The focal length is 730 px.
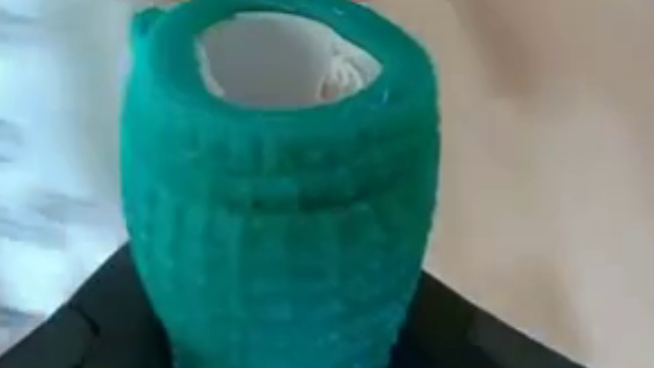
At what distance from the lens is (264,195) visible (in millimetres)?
64

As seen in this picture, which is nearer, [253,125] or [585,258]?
[253,125]

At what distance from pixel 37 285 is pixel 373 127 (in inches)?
9.61

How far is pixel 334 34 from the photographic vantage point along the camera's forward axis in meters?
0.08

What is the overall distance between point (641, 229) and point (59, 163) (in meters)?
0.26

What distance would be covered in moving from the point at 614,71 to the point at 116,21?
0.23 meters

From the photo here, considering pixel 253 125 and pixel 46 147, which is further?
pixel 46 147

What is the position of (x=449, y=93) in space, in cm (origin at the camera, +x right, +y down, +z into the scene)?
(5.7, -4.4, 36.5)

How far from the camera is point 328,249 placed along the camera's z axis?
2.63 inches

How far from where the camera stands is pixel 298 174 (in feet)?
0.21

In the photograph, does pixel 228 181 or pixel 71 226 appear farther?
pixel 71 226

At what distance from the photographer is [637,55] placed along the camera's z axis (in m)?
0.36

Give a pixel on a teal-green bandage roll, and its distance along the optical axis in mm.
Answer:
(280, 211), 64 mm

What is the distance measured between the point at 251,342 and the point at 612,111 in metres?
0.33

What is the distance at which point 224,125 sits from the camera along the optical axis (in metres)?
0.06

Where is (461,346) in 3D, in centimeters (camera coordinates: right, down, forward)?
(1.2, 1.5, 7.2)

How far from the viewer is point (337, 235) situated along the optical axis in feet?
0.22

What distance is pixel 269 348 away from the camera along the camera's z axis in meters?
0.07
